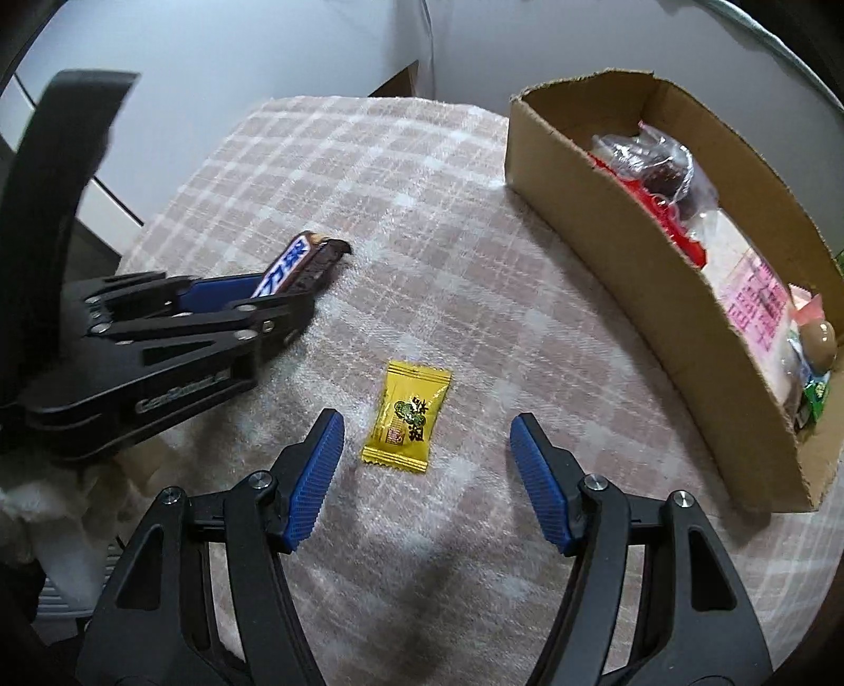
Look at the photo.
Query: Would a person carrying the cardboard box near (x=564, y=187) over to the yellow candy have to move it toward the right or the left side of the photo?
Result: left
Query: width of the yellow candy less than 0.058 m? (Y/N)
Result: Y
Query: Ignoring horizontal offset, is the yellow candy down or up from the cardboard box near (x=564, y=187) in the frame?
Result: down
